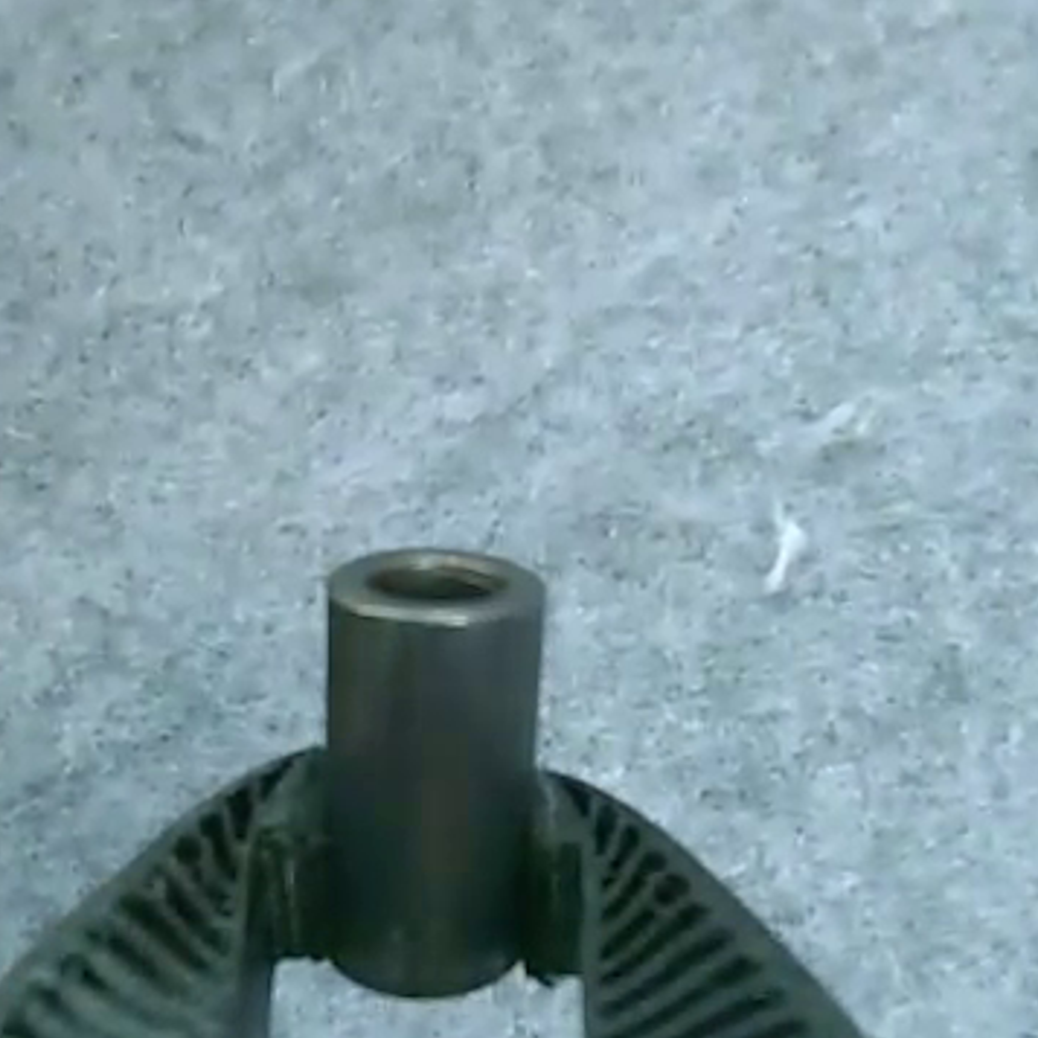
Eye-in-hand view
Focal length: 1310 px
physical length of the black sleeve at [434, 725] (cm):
3.9
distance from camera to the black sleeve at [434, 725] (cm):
10.7
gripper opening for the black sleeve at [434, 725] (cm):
1.8
